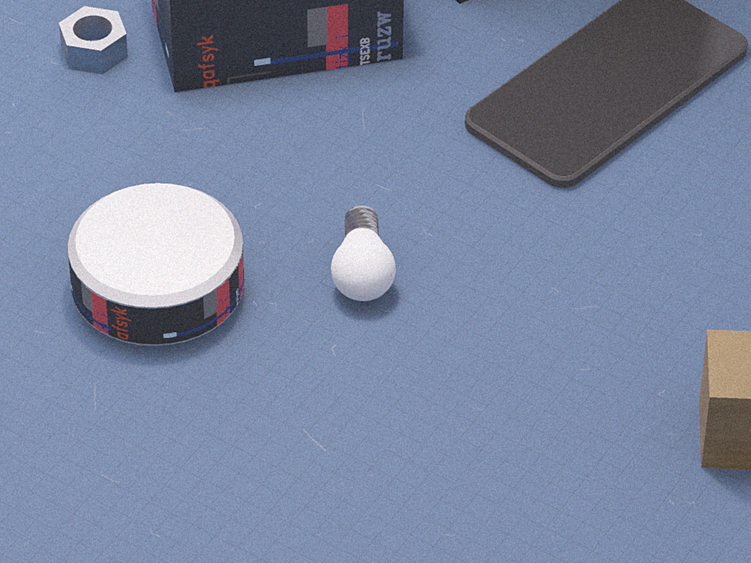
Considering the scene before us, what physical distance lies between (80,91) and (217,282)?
192 millimetres

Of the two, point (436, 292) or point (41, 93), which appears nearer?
point (436, 292)

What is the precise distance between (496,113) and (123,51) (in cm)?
20.2

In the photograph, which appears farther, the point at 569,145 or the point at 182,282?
the point at 569,145

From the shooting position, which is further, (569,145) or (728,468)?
(569,145)

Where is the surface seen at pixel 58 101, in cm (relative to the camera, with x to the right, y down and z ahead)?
(-16.6, -9.4, 166.6)

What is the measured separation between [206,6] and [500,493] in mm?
319

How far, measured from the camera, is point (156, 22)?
170.7 centimetres

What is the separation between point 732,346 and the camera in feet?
4.846

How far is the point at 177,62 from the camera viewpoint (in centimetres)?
165.6

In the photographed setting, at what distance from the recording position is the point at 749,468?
1.489m

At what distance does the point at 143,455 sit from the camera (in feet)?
4.901

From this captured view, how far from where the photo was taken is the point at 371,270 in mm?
1543

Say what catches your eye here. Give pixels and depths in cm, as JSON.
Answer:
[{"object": "can", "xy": [156, 264], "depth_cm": 153.3}, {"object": "nut", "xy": [92, 29], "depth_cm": 169.5}]

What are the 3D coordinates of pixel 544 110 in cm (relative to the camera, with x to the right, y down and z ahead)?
(8.7, -8.9, 165.0)

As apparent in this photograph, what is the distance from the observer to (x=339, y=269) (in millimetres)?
1548

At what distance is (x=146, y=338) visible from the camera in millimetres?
1534

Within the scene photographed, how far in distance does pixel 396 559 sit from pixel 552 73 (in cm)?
33.3
